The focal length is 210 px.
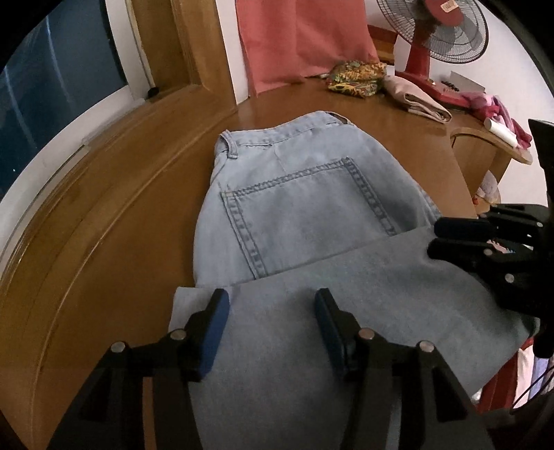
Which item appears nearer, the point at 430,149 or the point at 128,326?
the point at 128,326

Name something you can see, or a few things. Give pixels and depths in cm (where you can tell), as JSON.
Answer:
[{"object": "folded beige cloth", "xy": [415, 99], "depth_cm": 32.2}, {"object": "patterned cloth", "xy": [356, 75], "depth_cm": 38.9}, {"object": "pink curtain", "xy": [301, 38]}, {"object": "wooden table", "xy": [114, 221], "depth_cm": 21.2}, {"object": "red fan", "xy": [433, 38]}]

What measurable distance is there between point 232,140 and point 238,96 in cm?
26.3

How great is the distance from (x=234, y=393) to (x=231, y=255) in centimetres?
9.0

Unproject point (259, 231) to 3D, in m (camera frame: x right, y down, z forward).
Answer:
(-0.009, -0.003, 0.155)

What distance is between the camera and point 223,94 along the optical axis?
0.313 m

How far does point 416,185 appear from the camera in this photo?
5.70 inches

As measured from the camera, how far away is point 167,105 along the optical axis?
0.225m

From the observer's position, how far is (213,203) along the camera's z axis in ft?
0.554

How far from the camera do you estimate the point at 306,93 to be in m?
0.413

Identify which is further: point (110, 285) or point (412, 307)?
point (110, 285)

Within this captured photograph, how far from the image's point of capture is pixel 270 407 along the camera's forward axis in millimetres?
76

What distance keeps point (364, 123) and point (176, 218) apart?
325 millimetres

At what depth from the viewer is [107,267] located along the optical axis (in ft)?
0.579

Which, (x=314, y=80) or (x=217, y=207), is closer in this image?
(x=217, y=207)

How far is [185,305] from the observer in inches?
4.51

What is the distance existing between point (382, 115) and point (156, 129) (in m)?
0.395

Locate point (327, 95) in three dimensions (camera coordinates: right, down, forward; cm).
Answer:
(12.7, -32.0, 40.1)
